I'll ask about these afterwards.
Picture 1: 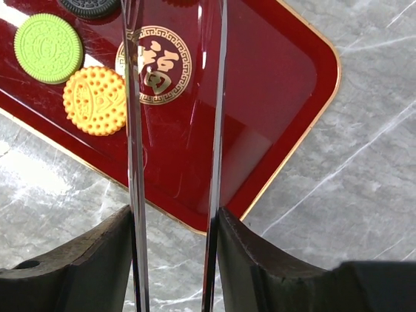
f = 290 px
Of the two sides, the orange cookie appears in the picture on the left.
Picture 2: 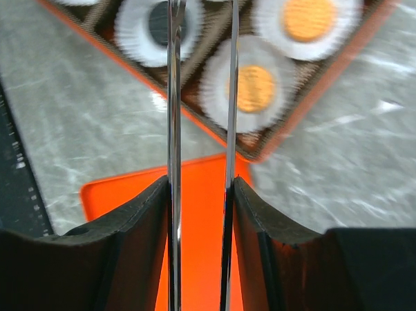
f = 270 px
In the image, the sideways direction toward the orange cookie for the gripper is right.
